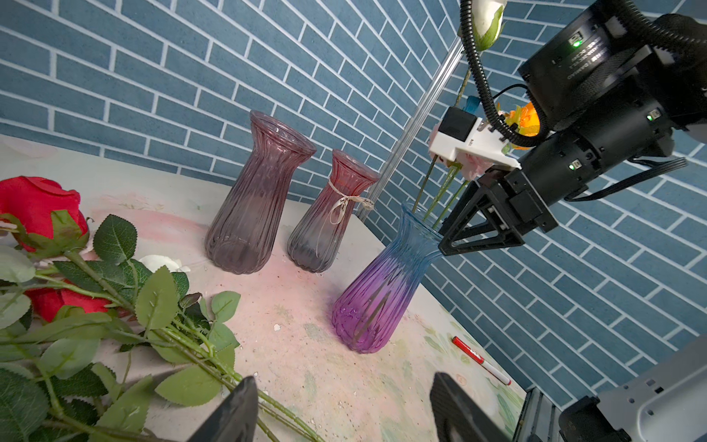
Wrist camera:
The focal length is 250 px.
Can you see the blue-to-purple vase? yes
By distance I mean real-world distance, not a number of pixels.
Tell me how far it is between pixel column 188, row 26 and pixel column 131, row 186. 27.8 centimetres
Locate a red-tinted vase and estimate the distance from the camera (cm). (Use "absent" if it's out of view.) column 332, row 218, 46.1 centimetres
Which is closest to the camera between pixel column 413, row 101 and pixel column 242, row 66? pixel column 242, row 66
